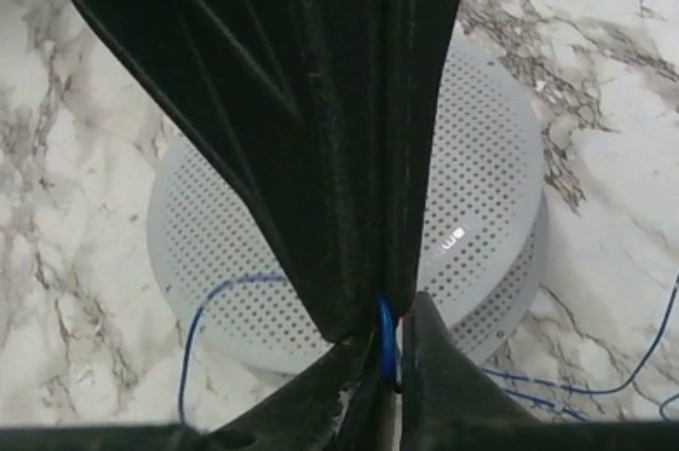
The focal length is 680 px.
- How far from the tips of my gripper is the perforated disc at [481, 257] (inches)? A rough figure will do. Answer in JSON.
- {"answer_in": 6}
